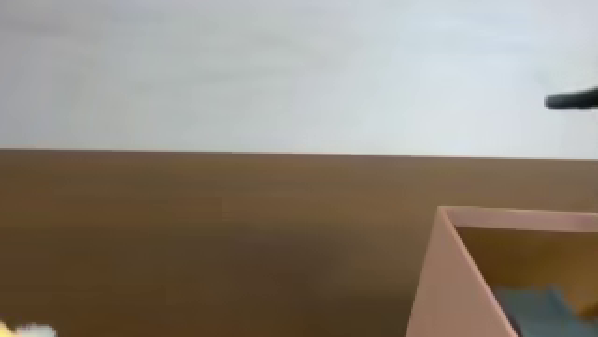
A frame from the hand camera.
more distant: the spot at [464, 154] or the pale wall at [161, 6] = the spot at [464, 154]
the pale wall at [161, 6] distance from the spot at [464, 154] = 14.1 inches
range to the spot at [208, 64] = 23.5 inches
